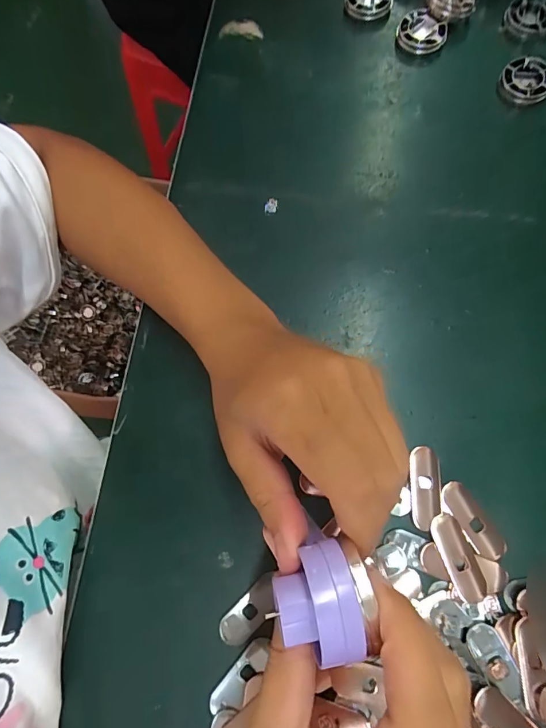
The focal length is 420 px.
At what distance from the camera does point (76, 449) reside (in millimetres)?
300

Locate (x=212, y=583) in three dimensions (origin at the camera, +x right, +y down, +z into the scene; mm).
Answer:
(-37, 136, 254)

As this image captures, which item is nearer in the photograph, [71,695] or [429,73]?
[71,695]

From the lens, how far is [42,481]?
0.834 ft

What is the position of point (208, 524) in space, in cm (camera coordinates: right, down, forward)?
(-4.1, 10.3, 26.5)

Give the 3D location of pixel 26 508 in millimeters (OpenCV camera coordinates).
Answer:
(-138, 82, 236)

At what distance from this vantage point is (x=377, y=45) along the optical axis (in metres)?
0.354

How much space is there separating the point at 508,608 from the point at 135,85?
1005 mm

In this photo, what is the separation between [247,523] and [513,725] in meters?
0.180

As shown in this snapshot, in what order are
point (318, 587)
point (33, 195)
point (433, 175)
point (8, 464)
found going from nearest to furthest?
point (318, 587)
point (8, 464)
point (33, 195)
point (433, 175)

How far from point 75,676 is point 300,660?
19.0 centimetres

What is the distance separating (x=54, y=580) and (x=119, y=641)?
5.8cm

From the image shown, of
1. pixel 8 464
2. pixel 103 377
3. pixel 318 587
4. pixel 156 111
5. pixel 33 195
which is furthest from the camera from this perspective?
pixel 103 377

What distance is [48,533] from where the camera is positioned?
9.58 inches

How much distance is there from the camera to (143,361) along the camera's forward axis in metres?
0.295

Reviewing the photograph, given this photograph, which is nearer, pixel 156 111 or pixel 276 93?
pixel 276 93

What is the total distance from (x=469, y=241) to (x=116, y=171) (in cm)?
25.6

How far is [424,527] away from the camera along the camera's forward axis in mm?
251

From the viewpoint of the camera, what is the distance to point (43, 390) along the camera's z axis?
271 mm

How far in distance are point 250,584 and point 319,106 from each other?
371 millimetres

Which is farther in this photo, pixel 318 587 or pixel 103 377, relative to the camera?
pixel 103 377

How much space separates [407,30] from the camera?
1.153 feet

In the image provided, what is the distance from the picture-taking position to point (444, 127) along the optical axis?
1.140 feet
